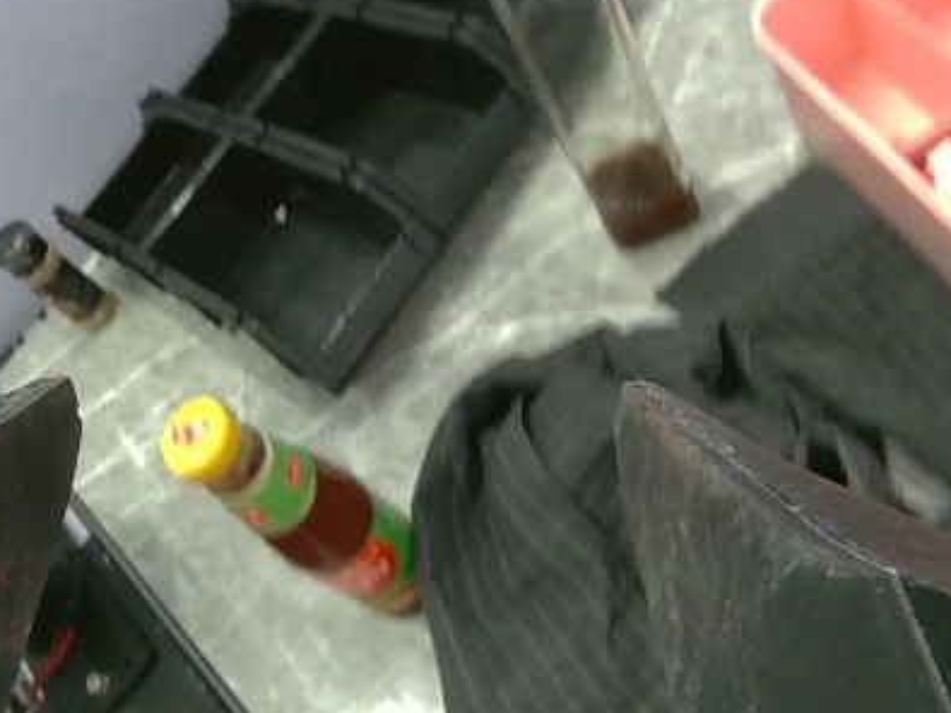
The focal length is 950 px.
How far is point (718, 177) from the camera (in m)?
0.559
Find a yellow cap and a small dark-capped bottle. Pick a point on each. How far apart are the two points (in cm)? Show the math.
Yellow cap: at (203, 439), depth ~ 38.2 cm
Small dark-capped bottle: at (49, 273), depth ~ 71.9 cm
Gap in the image plane ~ 19.2 cm
Depth gap = 71.9 - 38.2 = 33.7 cm
Distance = sqrt(gap in the image plane**2 + depth gap**2) = sqrt(19.2**2 + 33.7**2) = 38.8 cm
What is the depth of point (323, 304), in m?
0.651
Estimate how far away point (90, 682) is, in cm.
56.5
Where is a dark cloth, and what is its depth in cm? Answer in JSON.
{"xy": [569, 432], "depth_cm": 44.9}
